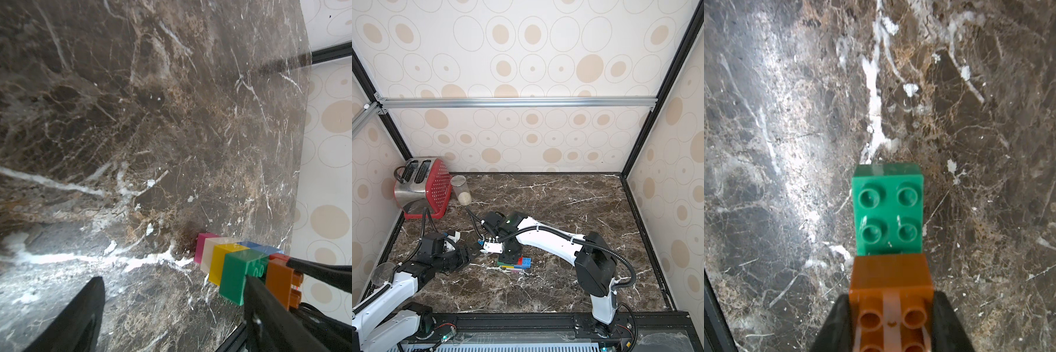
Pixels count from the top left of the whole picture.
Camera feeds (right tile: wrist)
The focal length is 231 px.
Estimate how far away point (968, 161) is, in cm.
18.1
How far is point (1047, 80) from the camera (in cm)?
16.6
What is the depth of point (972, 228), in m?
0.20
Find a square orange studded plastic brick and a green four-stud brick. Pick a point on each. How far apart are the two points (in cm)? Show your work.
Square orange studded plastic brick: pixel (891, 280), depth: about 8.9 cm
Green four-stud brick: pixel (887, 212), depth: about 10.0 cm
Gap across the image: about 2.3 cm
Depth gap = 10.0 - 8.9 = 1.1 cm
Total distance = sqrt(gap across the image^2 + depth gap^2) = sqrt(2.3^2 + 1.1^2) = 2.5 cm
